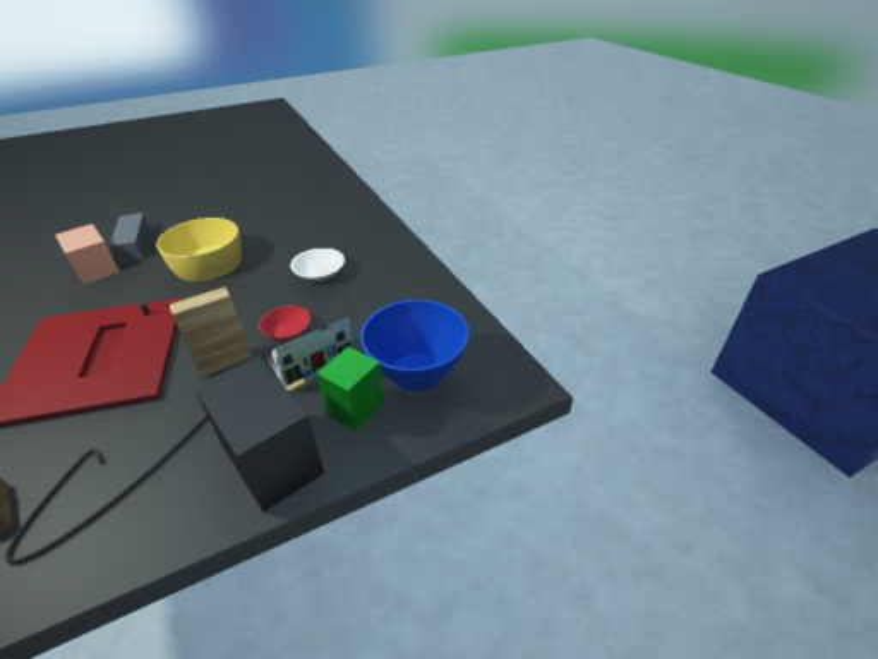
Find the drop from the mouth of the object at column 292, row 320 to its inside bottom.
15 millimetres
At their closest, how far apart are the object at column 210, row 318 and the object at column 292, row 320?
22 millimetres
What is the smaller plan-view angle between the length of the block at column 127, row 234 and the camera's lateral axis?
71 degrees
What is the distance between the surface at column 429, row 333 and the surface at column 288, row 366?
166 millimetres
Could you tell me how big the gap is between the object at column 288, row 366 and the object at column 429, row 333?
18 millimetres
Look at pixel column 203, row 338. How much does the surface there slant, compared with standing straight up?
0 degrees
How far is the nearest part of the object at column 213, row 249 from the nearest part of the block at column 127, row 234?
53 millimetres
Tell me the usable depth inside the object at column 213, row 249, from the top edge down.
45 millimetres
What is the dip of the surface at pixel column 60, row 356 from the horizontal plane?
0 degrees
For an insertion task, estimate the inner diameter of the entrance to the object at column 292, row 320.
60 millimetres
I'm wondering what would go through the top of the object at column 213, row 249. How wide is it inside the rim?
111 millimetres
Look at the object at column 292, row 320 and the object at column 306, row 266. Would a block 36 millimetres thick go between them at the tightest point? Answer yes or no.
Yes
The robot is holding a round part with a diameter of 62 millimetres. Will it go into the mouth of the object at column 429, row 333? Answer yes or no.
Yes
